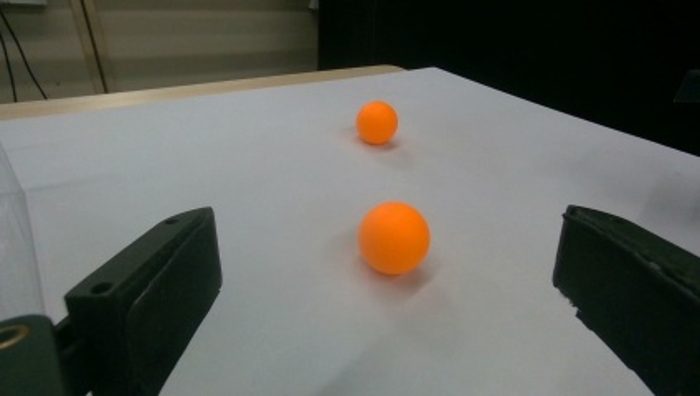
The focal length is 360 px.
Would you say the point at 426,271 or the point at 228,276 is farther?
the point at 426,271

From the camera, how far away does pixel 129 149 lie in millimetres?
282

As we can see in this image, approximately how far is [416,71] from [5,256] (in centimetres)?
56.4

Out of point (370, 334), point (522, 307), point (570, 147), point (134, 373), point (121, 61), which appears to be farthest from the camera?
point (121, 61)

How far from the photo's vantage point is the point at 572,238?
7.7 centimetres

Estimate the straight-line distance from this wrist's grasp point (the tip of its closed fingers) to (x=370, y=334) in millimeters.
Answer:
82

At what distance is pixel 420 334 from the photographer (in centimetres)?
17.5

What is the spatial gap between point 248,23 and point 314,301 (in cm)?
156.4

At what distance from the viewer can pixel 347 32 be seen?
1.355m

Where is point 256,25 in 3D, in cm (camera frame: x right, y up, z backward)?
(-39.5, 73.0, -150.6)

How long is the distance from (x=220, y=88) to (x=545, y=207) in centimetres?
40.2

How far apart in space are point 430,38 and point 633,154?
2.558 feet

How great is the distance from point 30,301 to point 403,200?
0.716 feet

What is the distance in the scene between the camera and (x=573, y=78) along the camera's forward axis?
2.515 feet

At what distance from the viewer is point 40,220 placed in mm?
206

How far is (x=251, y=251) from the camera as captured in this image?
207mm

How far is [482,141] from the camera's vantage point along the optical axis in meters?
0.389

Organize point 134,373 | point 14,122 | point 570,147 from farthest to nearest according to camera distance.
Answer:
point 570,147 > point 14,122 > point 134,373

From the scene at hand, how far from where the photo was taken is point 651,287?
0.059 m

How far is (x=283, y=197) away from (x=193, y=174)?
0.234ft

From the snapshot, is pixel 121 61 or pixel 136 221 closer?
pixel 136 221

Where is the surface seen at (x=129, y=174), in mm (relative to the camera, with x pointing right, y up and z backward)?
(-158, 17, -255)

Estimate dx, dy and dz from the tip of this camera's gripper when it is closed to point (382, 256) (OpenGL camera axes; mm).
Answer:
(7, -23, -73)

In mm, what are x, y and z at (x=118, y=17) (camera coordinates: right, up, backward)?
(-780, 608, -1192)

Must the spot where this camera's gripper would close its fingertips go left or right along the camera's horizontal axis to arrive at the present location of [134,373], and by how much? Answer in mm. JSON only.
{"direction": "left", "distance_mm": 44}

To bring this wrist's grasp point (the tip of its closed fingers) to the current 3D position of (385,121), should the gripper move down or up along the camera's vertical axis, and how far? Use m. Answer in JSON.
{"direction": "up", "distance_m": 0.078}

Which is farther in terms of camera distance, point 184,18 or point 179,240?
point 184,18
